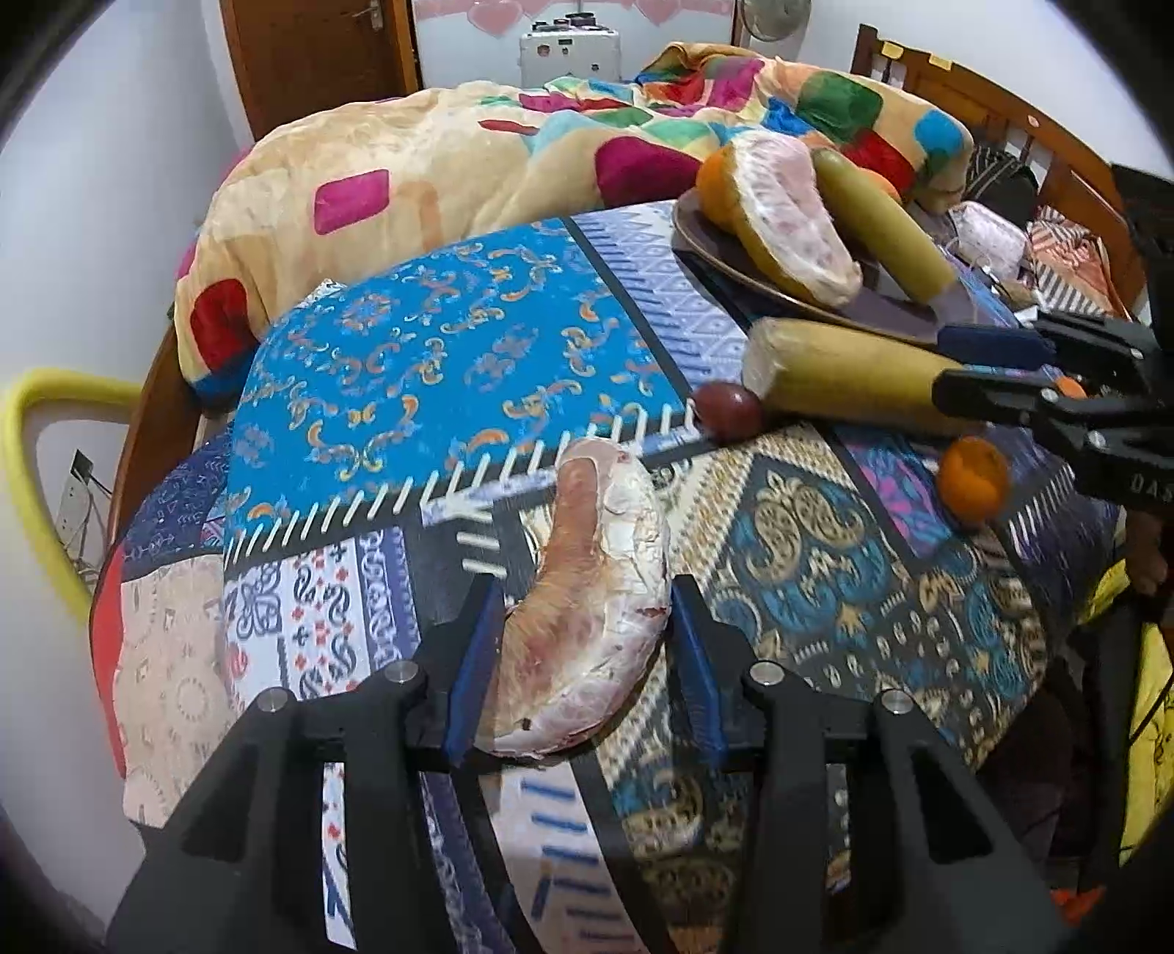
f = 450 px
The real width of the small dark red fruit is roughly 25 millimeters.
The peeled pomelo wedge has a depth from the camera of 106 millimeters.
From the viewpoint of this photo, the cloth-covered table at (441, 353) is 195 millimeters away.
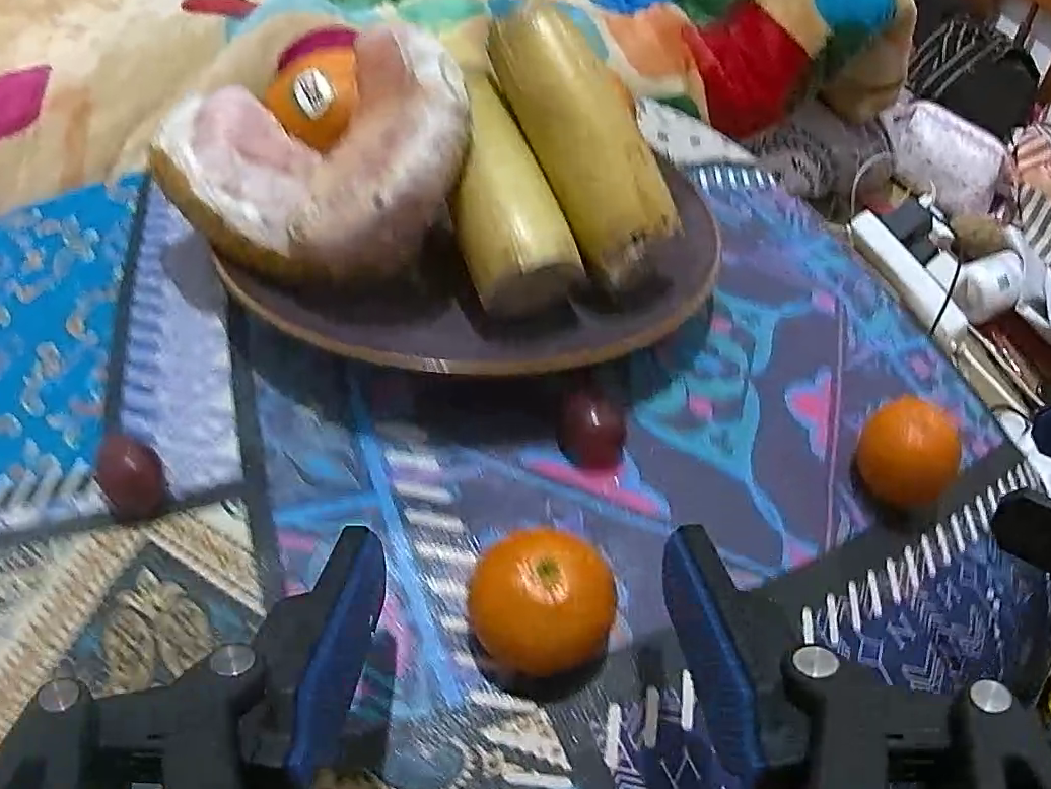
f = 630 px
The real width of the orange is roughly 33 millimeters.
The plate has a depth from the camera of 185 millimeters.
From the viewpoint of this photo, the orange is 122 millimeters away.
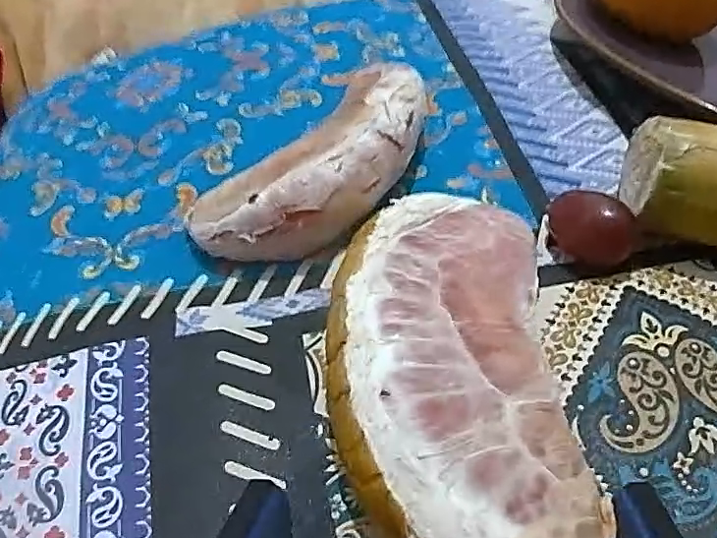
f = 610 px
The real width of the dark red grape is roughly 25 millimeters.
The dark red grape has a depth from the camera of 158 millimeters.
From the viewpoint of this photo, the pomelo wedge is 116 millimeters away.
